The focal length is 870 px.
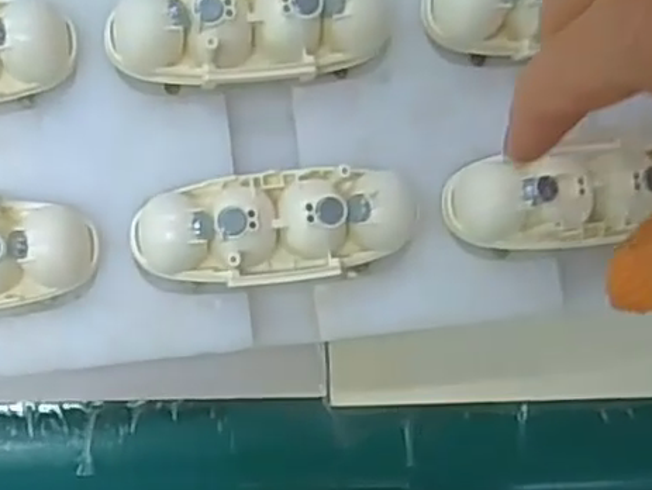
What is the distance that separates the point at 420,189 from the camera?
20.9 centimetres

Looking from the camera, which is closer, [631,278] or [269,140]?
[631,278]

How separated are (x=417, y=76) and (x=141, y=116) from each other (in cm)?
6.6

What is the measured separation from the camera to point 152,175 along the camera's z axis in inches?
7.89

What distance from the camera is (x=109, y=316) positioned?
7.63 inches

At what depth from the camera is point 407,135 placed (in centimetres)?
21.0

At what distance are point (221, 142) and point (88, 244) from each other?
0.130 ft

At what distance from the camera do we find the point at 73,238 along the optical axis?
18.5 cm

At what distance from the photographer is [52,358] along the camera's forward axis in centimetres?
19.1

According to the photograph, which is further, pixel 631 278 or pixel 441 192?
pixel 441 192

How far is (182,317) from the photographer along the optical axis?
7.71 inches

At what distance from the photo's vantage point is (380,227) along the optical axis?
0.637ft

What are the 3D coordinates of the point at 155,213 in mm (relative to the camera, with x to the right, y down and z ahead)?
(-37, -7, 187)

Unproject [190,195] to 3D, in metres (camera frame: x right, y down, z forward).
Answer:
(-0.031, -0.011, 0.195)

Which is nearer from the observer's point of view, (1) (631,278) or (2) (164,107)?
(1) (631,278)

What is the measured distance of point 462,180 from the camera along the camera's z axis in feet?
0.672

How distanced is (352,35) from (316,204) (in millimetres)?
41

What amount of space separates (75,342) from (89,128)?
0.050 m

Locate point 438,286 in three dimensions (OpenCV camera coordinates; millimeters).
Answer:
(26, 10, 208)

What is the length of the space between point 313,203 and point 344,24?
0.042m

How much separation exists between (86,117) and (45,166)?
0.049 feet
